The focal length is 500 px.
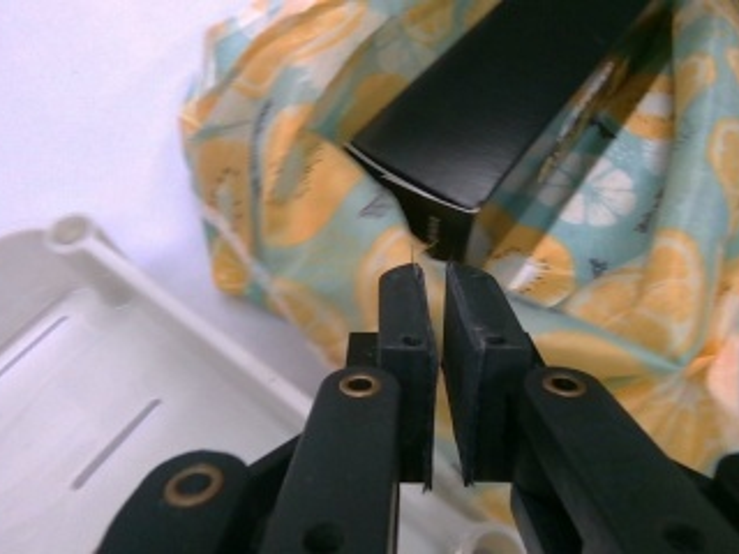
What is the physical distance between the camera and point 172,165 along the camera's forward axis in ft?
0.758

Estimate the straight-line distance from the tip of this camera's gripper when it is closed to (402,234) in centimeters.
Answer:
2.0

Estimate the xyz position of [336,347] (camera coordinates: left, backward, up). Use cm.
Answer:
(0.8, -13.0, -1.8)

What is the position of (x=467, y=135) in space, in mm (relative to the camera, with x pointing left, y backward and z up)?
(-31, -156, 44)

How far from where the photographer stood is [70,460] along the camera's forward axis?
0.536 ft

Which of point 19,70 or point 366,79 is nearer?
point 366,79

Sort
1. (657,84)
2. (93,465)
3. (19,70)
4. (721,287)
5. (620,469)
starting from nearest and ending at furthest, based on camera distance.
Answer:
(620,469), (721,287), (93,465), (657,84), (19,70)

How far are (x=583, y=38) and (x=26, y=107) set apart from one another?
26.4 centimetres

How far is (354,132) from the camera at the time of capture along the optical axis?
6.70 inches

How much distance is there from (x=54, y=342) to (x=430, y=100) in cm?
16.0

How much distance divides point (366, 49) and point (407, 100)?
2.4 cm

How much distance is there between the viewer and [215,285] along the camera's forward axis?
190 millimetres

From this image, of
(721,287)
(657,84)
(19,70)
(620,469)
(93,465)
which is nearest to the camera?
(620,469)

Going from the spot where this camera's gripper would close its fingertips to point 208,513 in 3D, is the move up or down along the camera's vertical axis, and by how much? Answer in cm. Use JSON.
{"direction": "down", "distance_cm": 1.7}

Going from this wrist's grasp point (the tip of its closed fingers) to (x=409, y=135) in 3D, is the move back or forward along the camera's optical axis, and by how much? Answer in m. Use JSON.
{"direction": "forward", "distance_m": 0.043}

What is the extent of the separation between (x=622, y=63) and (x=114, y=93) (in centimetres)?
24.2

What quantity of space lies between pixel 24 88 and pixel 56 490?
214mm

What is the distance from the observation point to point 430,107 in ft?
0.534

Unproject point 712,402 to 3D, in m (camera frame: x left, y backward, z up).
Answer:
(-0.081, -0.116, -0.030)

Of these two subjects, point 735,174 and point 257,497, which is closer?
point 257,497

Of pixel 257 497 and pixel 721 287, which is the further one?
pixel 721 287

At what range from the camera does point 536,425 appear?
64 millimetres

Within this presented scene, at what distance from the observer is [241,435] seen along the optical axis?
0.537 feet

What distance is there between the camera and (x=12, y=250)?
0.171 metres

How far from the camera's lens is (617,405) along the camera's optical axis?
6.4cm

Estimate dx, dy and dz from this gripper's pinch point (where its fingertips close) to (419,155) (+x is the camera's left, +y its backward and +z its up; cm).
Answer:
(-0.3, -3.9, 4.4)

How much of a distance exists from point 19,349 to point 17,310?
0.014 meters
